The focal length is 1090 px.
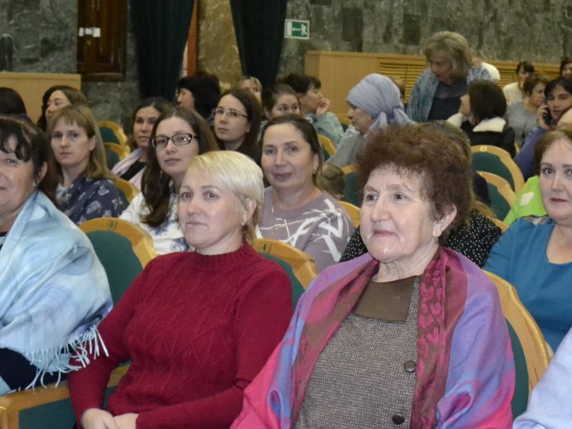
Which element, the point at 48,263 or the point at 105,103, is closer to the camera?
the point at 48,263

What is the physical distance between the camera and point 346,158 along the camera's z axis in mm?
5529

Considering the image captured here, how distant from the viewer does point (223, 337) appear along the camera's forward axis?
8.26 feet

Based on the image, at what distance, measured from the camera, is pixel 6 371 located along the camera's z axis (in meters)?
2.74

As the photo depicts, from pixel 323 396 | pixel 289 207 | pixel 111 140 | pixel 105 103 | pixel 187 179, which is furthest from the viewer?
pixel 105 103

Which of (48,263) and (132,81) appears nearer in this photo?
(48,263)

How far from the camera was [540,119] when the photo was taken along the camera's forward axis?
6.63 metres

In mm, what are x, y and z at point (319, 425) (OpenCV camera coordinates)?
(69, 418, 2189)

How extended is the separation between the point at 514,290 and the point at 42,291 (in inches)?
47.0

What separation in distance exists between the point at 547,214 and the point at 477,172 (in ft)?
4.68

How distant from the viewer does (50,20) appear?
8081 mm

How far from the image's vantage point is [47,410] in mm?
2747

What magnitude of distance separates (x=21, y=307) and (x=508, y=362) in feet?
4.19

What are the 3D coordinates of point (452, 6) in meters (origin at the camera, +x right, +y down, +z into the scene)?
(1.87, -2.34, 12.01)

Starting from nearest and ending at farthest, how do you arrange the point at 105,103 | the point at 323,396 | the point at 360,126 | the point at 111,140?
the point at 323,396 → the point at 360,126 → the point at 111,140 → the point at 105,103

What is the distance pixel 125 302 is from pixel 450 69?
4189 millimetres

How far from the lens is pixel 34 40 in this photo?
8019 mm

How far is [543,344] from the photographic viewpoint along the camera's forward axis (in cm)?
228

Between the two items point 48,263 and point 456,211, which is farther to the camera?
point 48,263

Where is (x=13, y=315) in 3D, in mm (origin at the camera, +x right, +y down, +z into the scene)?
(-672, 249, 2787)

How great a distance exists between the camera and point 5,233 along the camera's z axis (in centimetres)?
296

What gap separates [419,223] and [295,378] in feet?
1.32

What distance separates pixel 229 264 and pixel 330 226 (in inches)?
38.8
